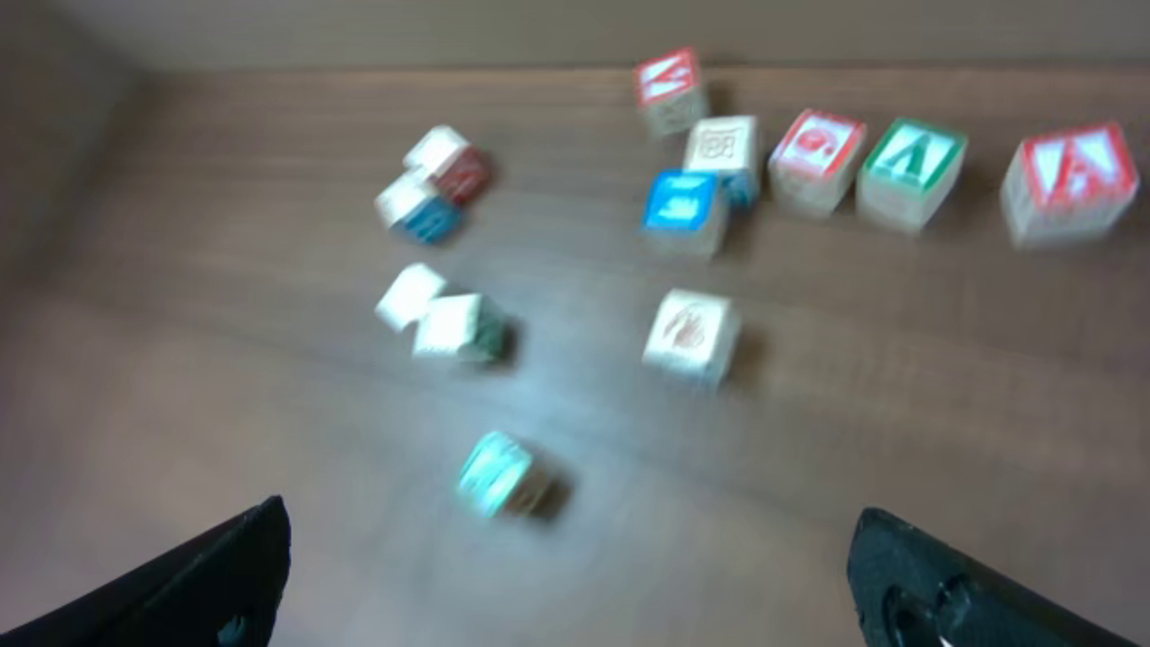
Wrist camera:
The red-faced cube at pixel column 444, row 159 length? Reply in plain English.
At full length, the red-faced cube at pixel column 444, row 159 measures close to 4.9 centimetres.
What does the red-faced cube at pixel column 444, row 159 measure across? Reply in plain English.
The width of the red-faced cube at pixel column 444, row 159 is 3.4 centimetres.
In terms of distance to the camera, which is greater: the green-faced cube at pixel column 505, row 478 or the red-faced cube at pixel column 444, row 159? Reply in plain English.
When the green-faced cube at pixel column 505, row 478 and the red-faced cube at pixel column 444, row 159 are compared by camera distance, the farther is the red-faced cube.
